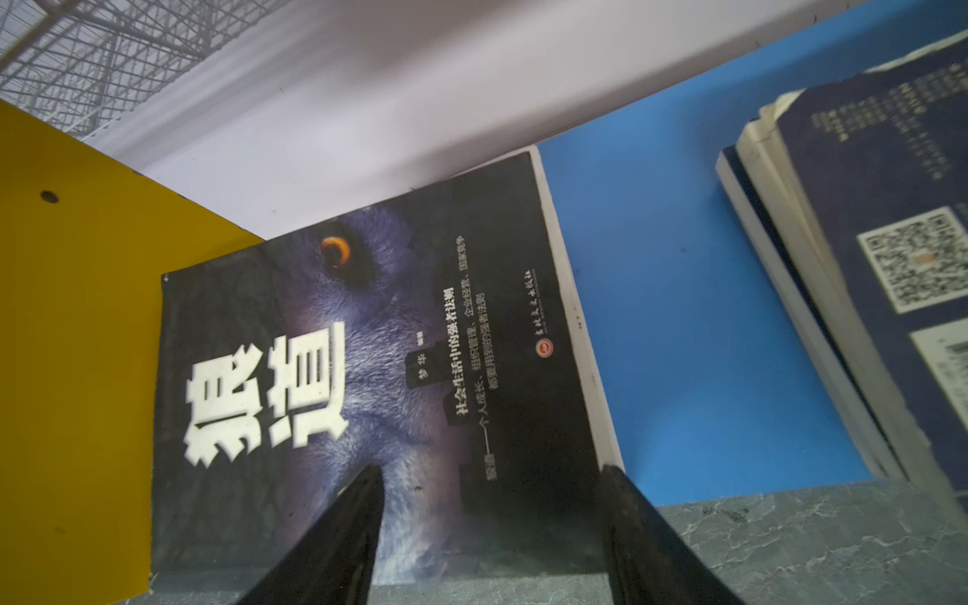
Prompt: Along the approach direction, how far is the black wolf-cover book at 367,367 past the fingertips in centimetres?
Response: approx. 5.7 cm

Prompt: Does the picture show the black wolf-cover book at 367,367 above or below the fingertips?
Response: above

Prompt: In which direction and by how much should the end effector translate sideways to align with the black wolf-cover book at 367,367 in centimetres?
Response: left by 5.1 cm

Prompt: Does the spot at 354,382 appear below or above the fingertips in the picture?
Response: above

